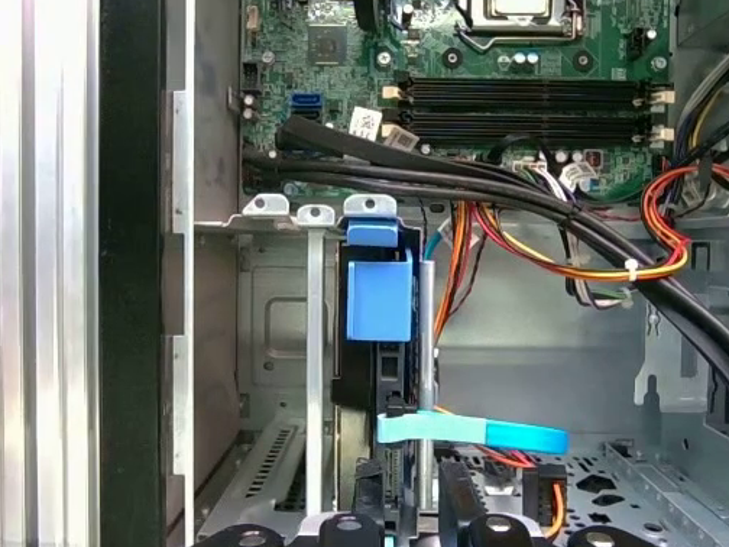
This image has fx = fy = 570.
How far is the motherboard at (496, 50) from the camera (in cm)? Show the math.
Real span ~ 24.4 cm
Opposite edges: (244, 48), (669, 52)
Span in pixels = sqrt((669 - 244)**2 + (52 - 48)**2) = 425 px
Distance = focal length * real span / span in pixels = 570 * 24.4 / 425 = 32.7 cm
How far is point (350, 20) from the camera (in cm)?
32.6
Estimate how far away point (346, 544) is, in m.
0.101
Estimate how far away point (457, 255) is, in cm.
27.3
